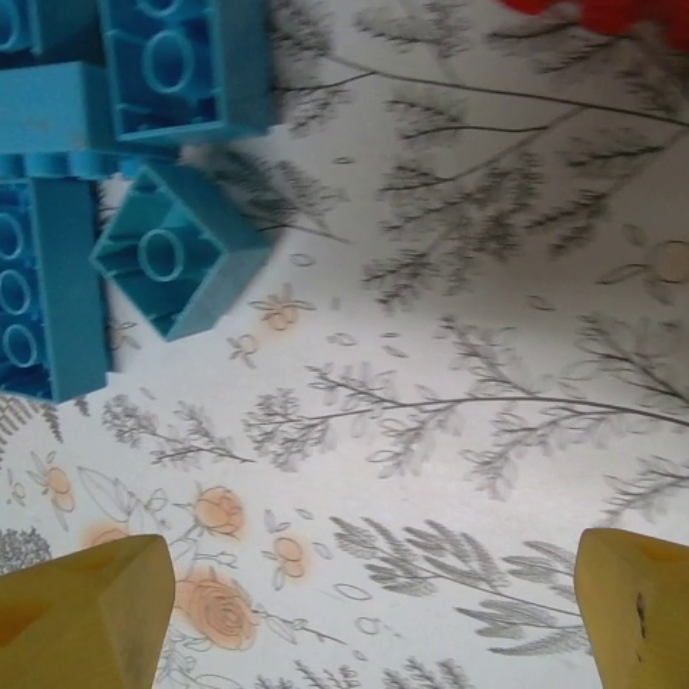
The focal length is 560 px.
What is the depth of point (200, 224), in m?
0.129
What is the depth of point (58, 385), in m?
0.160
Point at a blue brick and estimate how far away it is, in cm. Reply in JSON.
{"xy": [180, 250], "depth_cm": 13.6}
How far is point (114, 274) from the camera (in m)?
0.144
